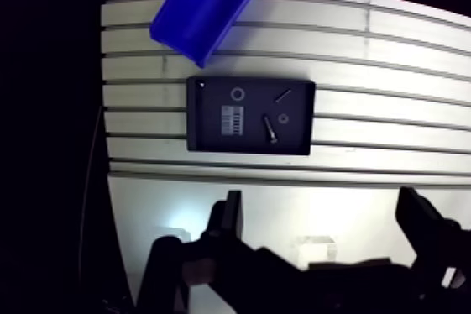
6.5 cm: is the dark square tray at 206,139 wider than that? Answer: Yes.
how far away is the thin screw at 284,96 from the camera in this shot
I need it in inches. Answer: 21.0
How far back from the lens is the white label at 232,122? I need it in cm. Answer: 54.9
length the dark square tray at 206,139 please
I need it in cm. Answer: 21.1
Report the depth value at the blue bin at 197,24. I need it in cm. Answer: 49.7
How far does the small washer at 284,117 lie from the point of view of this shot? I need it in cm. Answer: 54.7
